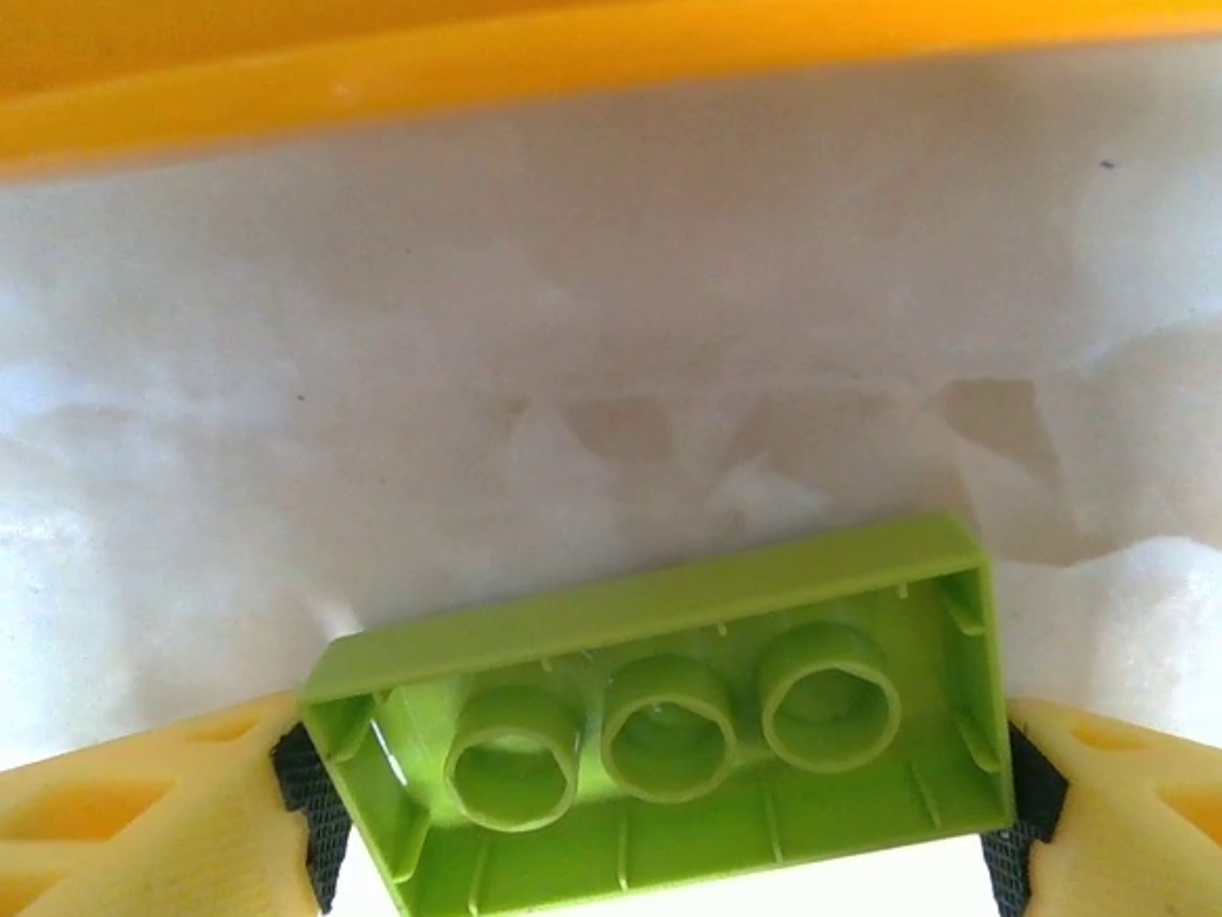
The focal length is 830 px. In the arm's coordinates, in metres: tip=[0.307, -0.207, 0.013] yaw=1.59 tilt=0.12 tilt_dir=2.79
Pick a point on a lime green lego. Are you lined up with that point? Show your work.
Lime green lego: at (670, 731)
Going straight down, the gripper lands at: (662, 734)
Error right in the picture ≈ 0.000 m
Error up in the picture ≈ 0.007 m
Picture right, in the arm's axes = (cos(yaw), sin(yaw)) = (cos(1.59), sin(1.59)) = (-0.019, 1.000)
Picture up, in the arm's axes = (-sin(yaw), cos(yaw)) = (-1.000, -0.019)
Move = error right × picture right + error up × picture up = 0.000 × (-0.019, 1.000) + 0.007 × (-1.000, -0.019) = (-0.007, 0.000) m
Goal = tip + move = (0.307, -0.207) + (-0.007, 0.000) = (0.300, -0.207) m
Length of the move = √((-0.007)² + 0.000²) = 0.007 m
Lined up (within 0.02 m)? 0.007 < 0.02, so yes
